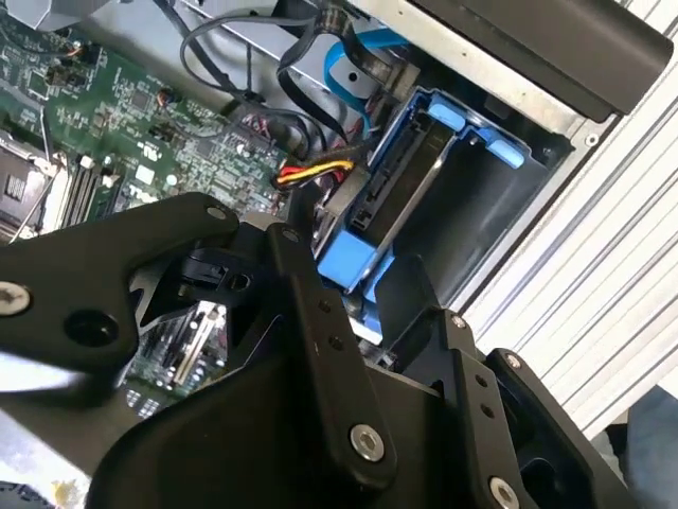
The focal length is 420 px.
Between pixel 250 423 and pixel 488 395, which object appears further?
pixel 488 395

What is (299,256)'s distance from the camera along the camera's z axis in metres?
0.11

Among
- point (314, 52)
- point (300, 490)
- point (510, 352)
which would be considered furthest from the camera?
point (314, 52)

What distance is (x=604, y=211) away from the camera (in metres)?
0.35

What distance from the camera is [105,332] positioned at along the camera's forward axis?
2.61 inches

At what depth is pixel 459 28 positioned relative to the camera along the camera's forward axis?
155 millimetres

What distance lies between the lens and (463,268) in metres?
0.21

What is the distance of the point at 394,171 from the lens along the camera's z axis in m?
0.20

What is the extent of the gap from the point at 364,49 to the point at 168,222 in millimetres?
104

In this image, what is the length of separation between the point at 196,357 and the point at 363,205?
27.4 centimetres

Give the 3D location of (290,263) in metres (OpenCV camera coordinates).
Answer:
(-0.012, 0.002, 0.102)

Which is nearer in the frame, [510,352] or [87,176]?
[510,352]

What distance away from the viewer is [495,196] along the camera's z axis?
0.23 meters

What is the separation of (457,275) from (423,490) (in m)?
0.16

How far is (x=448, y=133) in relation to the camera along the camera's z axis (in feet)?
0.61

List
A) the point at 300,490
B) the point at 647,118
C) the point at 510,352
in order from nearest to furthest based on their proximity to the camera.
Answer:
the point at 300,490 < the point at 510,352 < the point at 647,118

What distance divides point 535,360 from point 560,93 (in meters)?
0.32

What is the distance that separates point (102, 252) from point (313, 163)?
11.4cm

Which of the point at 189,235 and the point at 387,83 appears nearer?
the point at 189,235

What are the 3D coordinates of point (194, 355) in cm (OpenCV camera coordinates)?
(-13.7, 9.7, 39.8)

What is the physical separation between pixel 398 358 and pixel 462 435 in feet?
0.15

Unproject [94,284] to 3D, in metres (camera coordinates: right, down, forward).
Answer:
(-0.041, 0.005, 0.069)

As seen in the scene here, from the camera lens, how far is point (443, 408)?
0.290ft
